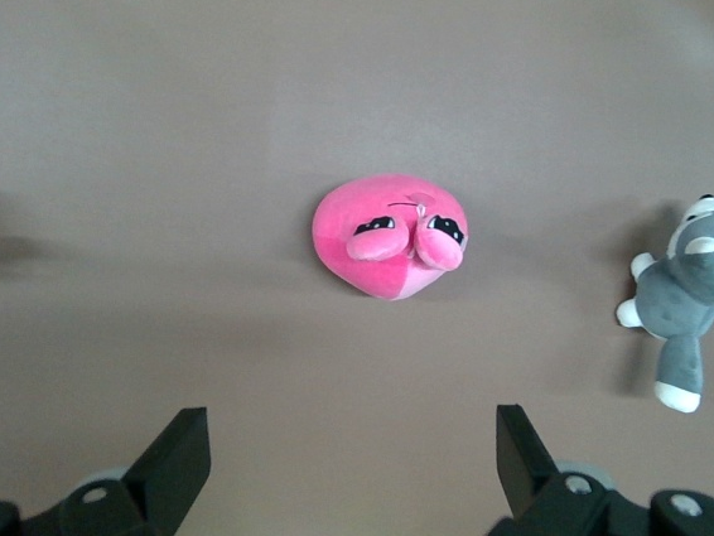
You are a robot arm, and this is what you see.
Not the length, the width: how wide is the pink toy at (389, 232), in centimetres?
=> Around 16.5 centimetres
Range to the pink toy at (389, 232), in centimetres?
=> Around 47.3 centimetres
